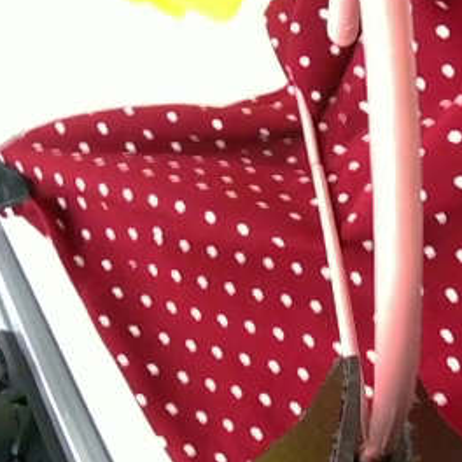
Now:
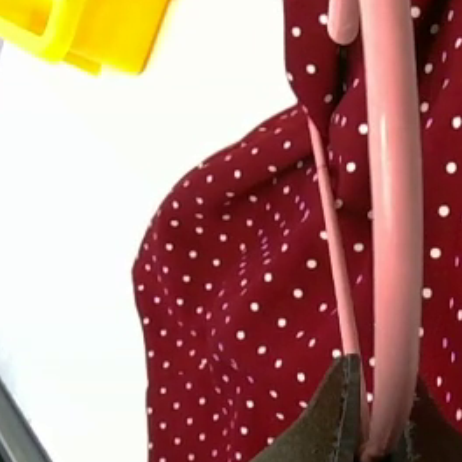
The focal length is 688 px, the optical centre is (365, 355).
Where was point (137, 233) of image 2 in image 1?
hidden
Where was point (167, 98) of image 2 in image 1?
[253, 54]
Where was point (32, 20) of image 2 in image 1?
out of view
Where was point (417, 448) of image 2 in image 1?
on the gripper
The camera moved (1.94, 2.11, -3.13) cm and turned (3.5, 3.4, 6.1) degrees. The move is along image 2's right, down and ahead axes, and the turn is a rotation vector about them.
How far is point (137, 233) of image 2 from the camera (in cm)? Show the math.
Same point in image 1: hidden, so can't triangulate
Depth ≈ 42.2 cm
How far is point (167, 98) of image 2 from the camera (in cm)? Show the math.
Same point in image 1: (253, 54)
Lens distortion: small
With the camera's turn undone = (253, 54) rotated by (-3.5, -3.4, -6.1) degrees = (185, 115)
Shift in x = 185 - 167 = 18 px
Pixels from centre = 185 - 365 = -180 px
Depth = (focal length × move right - pixels from centre × move ahead) / shift = (688 × 1.94 - (-180) × (-3.13)) / 18 = (1334.72 - 563.4) / 18 = 771.32 / 18 = 42.9 cm
